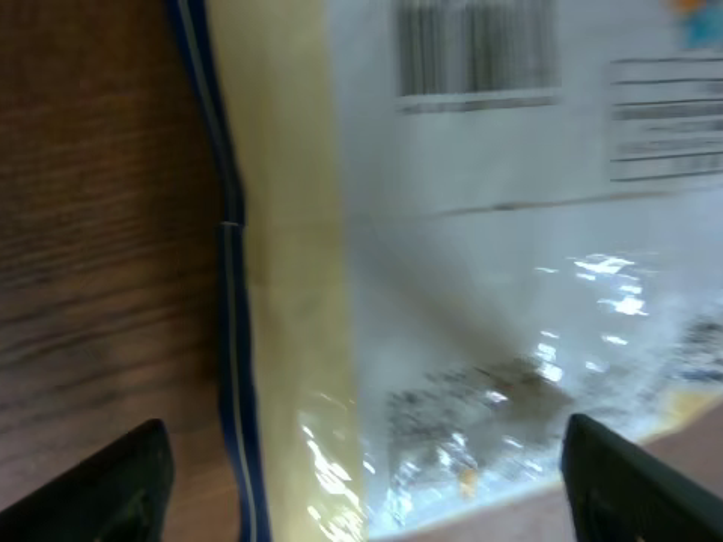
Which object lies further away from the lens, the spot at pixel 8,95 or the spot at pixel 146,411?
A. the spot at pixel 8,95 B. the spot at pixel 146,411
B. the spot at pixel 146,411
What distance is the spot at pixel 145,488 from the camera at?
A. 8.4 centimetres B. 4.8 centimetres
A. 8.4 centimetres
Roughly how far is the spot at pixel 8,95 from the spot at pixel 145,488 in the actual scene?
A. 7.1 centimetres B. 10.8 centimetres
A. 7.1 centimetres
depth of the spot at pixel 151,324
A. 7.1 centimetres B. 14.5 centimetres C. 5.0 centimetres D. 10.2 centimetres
D. 10.2 centimetres
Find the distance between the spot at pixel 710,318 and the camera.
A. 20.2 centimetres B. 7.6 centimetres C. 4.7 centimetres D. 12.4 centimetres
D. 12.4 centimetres
